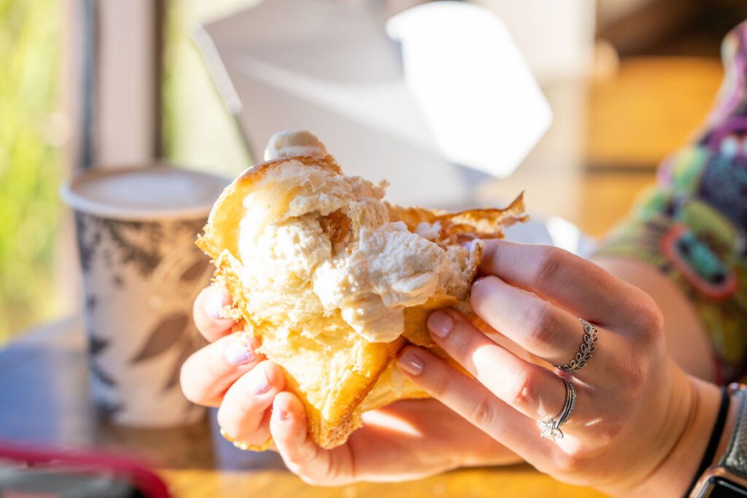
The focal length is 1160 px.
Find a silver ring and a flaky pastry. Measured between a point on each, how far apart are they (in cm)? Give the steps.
Silver ring: at (562, 416), depth ≈ 38.6 cm
Flaky pastry: at (338, 277), depth ≈ 36.2 cm
Gap in the image plane ≈ 8.7 cm
Depth gap = 38.6 - 36.2 = 2.4 cm
Total distance = sqrt(gap in the image plane^2 + depth gap^2) = sqrt(8.7^2 + 2.4^2) = 9.0 cm
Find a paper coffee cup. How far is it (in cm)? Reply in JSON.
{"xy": [141, 285], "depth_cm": 50.4}
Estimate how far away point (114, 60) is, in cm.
69.2
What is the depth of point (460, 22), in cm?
66.5
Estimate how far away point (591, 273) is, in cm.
38.5
